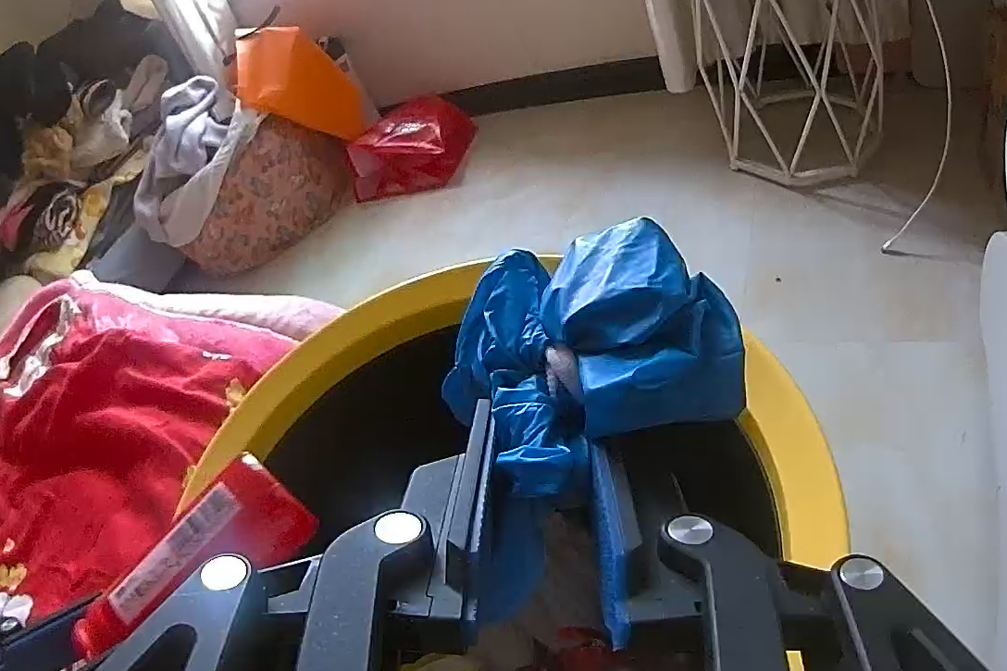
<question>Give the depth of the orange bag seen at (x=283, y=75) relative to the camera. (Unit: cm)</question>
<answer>About 135.1 centimeters.</answer>
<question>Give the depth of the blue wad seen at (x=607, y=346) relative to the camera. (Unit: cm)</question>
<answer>About 10.6 centimeters.</answer>
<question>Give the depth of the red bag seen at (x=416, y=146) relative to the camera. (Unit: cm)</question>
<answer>About 143.8 centimeters.</answer>
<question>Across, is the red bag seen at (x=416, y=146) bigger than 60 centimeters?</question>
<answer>No.</answer>
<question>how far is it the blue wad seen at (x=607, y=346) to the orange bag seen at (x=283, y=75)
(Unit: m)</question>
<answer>About 1.536 meters.</answer>
